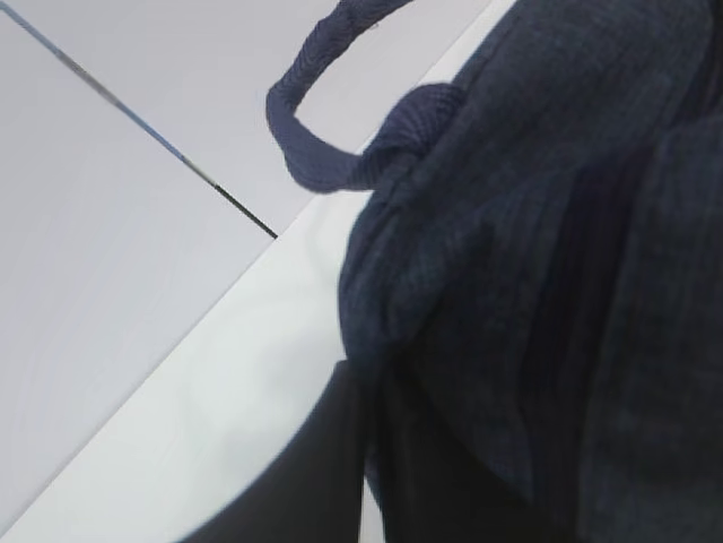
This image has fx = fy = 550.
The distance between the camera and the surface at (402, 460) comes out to 8.0 centimeters.
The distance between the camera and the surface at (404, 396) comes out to 9.9 centimeters.
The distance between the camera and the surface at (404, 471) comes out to 7.7 centimeters.
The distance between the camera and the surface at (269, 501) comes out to 6.9 centimeters.
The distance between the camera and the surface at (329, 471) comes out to 7.7 centimeters.
